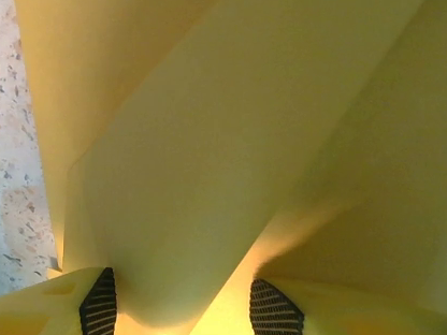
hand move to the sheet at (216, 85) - 0.4 centimetres to the right, 4.7 centimetres up and 0.2 centimetres forward.
